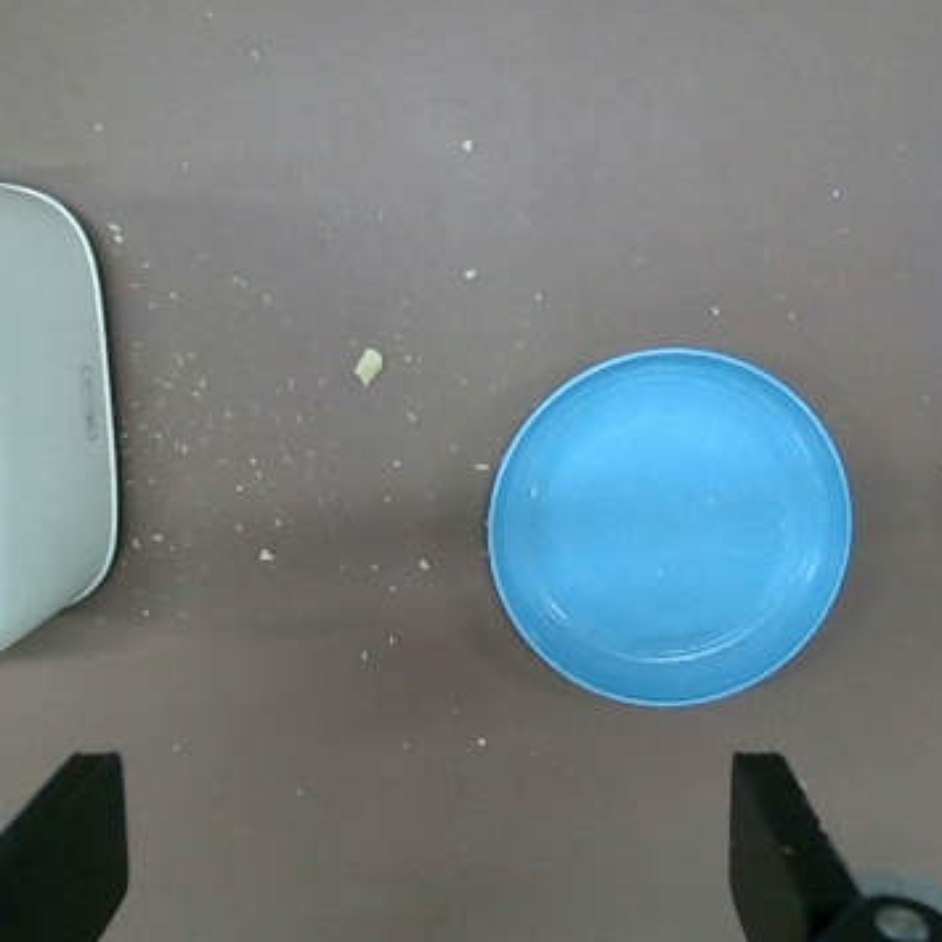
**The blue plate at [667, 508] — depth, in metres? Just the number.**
0.575

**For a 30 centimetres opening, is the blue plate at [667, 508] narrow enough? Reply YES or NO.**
YES

